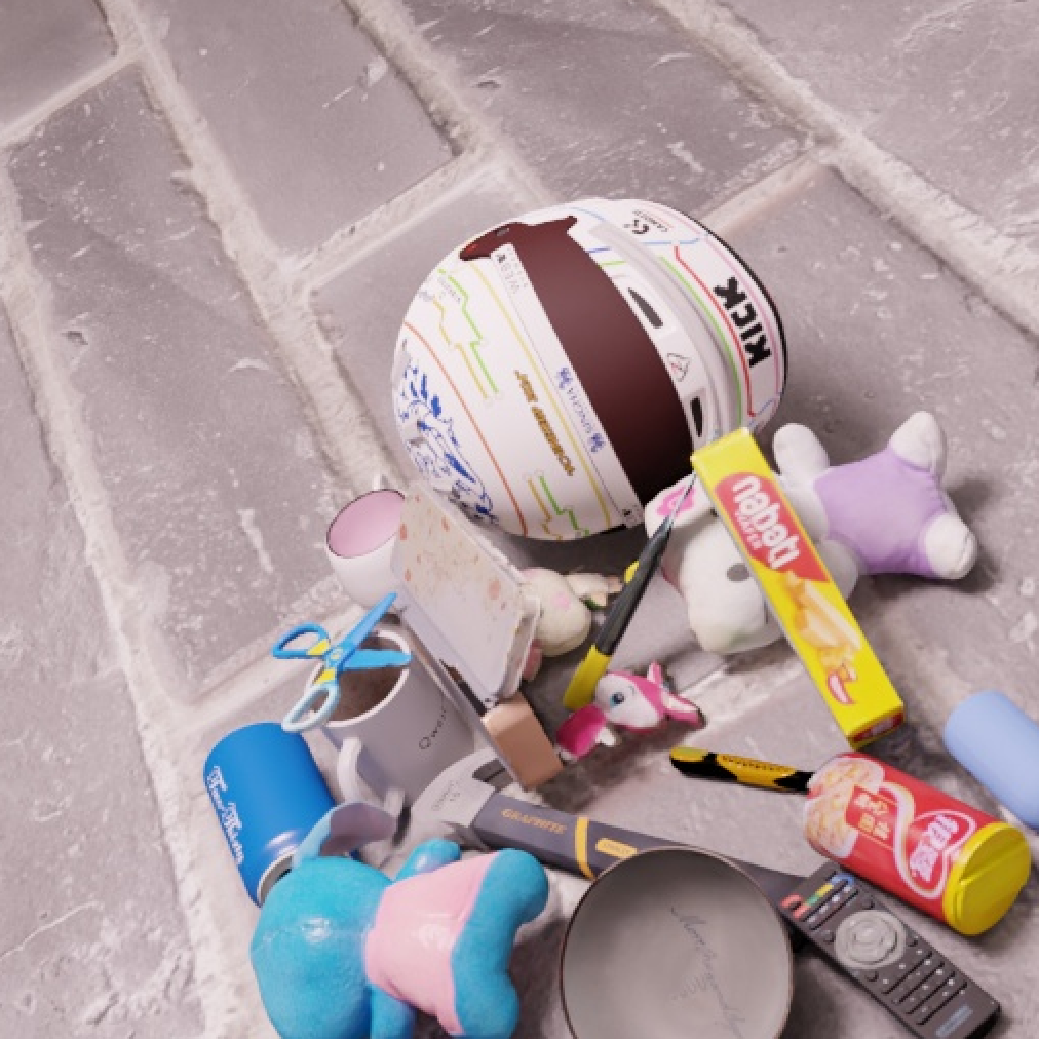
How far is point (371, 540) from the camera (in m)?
1.43
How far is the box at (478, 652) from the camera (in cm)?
127.4
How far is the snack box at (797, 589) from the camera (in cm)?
117.2
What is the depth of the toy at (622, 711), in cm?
125.7
